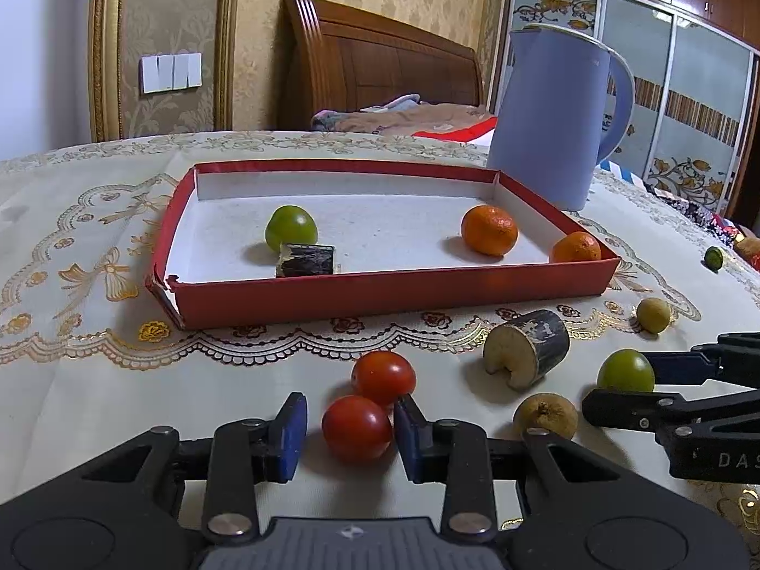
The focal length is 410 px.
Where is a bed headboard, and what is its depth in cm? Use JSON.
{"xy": [353, 58], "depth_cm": 127.2}
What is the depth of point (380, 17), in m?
1.359
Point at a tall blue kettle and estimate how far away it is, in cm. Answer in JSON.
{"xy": [547, 142], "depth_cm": 43.6}
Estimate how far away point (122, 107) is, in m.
0.748
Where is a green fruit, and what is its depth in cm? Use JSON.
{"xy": [289, 226], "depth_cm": 26.4}
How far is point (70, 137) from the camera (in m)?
0.741
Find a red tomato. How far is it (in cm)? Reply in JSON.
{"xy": [355, 426], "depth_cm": 13.5}
